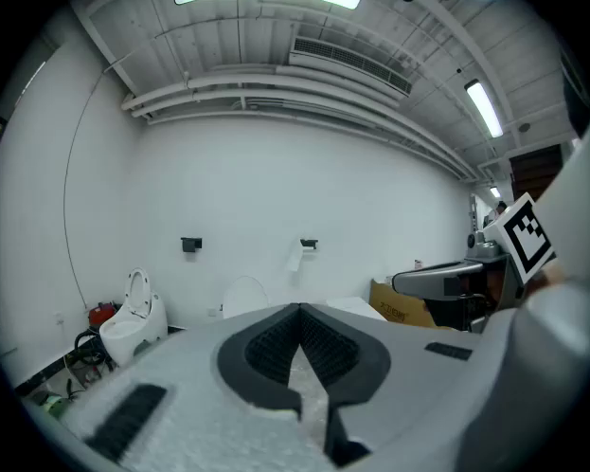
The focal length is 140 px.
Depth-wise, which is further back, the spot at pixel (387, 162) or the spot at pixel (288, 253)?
Out of the spot at pixel (387, 162) and the spot at pixel (288, 253), the one further from the camera is the spot at pixel (387, 162).
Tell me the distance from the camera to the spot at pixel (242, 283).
From the viewpoint of this photo, the spot at pixel (242, 283) is 1.04 m away.
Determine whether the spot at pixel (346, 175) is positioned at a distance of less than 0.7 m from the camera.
Nope
